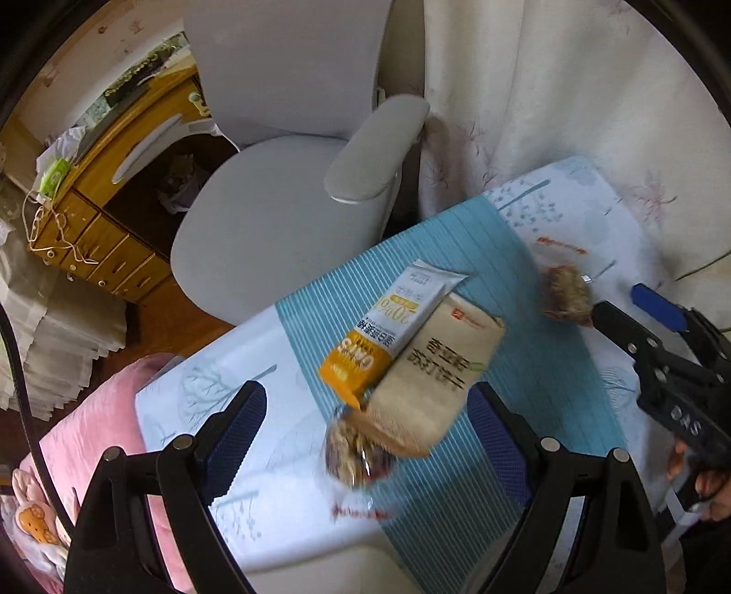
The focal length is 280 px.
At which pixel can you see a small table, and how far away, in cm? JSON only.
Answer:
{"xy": [256, 526], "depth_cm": 18.9}

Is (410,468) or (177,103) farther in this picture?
(177,103)

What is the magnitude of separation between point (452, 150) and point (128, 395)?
77.0 centimetres

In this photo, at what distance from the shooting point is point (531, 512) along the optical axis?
0.148ft

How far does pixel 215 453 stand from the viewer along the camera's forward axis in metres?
0.068

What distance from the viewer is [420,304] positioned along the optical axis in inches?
7.83

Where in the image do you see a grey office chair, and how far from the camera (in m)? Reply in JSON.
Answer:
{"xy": [274, 192], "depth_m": 0.530}

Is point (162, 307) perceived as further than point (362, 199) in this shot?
Yes

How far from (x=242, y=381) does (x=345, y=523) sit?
152 mm

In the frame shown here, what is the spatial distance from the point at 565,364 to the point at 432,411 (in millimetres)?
128

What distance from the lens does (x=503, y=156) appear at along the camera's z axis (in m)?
0.300

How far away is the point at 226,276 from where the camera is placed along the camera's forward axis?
49.9cm

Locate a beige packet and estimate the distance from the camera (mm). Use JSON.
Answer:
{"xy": [434, 379], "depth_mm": 188}

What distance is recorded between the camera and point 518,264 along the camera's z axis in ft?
0.736

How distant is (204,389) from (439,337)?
219 mm

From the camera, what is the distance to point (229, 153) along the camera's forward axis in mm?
1071

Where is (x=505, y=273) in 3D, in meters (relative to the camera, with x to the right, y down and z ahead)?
(0.124, -0.032, 0.224)

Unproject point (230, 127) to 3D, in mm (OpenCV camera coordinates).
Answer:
(-325, -443, 525)

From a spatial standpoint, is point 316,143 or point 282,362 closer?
point 282,362

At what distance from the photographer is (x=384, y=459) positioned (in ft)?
0.584
